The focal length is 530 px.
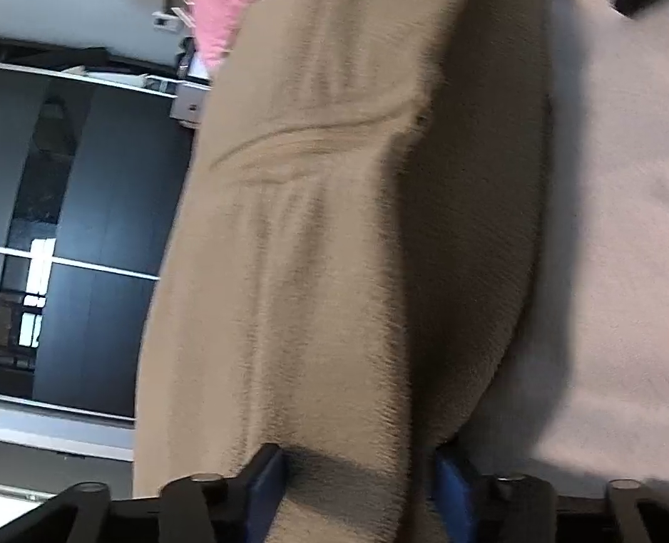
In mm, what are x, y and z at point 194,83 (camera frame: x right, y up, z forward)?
(-518, 701, 1833)

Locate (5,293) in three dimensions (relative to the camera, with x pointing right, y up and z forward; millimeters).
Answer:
(-1613, -68, 2239)

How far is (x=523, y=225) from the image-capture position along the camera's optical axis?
0.448 ft

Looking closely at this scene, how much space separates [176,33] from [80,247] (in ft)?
3.649

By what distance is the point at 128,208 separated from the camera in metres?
2.467

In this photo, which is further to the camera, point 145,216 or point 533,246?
point 145,216

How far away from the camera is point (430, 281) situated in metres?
0.135

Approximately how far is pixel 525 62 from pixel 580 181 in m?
0.046

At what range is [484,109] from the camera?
0.466 feet

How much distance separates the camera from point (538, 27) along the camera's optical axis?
5.87 inches

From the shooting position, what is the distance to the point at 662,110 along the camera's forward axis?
0.334 feet

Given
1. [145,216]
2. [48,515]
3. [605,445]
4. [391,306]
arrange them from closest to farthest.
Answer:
[48,515], [605,445], [391,306], [145,216]

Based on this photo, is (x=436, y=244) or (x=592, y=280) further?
(x=436, y=244)

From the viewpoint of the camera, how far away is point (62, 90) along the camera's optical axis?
7.704ft

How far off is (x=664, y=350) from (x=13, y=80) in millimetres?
2948

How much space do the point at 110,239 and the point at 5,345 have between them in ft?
2.469

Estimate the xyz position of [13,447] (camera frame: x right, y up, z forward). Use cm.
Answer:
(-284.0, -145.2, 383.4)

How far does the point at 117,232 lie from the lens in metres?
2.445

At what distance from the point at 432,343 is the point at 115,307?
2.554 m

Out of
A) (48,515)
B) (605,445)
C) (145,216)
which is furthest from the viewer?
(145,216)

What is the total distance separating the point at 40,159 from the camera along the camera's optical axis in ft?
7.572

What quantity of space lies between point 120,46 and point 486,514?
282.9 centimetres

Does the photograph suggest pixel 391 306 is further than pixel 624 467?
Yes
